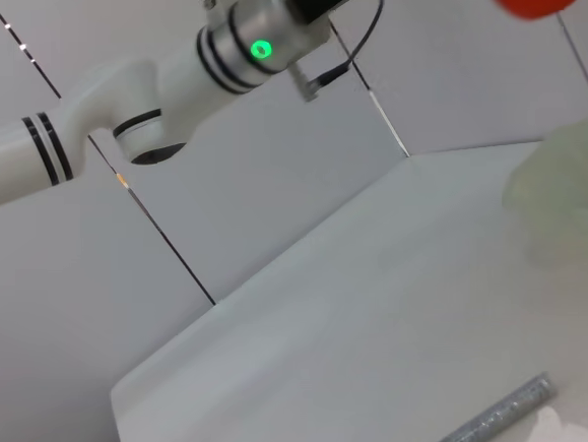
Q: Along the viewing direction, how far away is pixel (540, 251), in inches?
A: About 20.9 in.
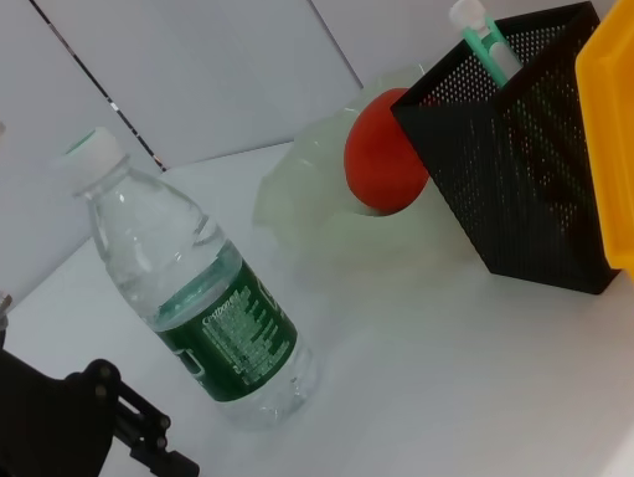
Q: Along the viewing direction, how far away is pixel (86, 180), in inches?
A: About 13.7 in.
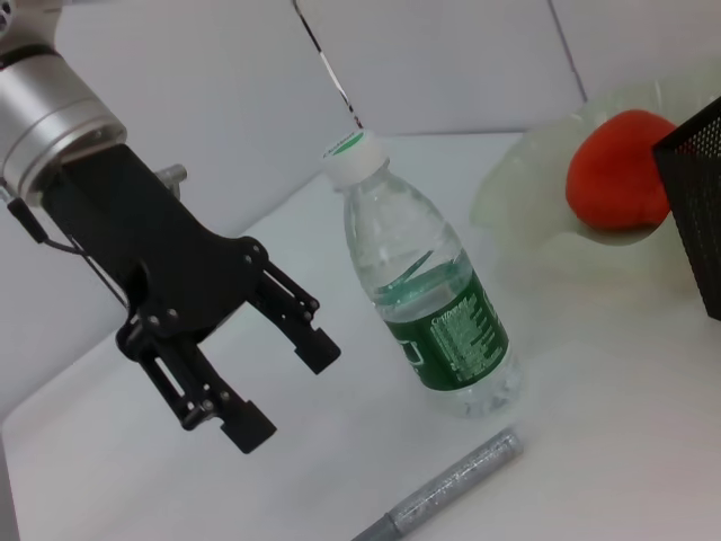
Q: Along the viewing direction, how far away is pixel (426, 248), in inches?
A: About 14.1 in.
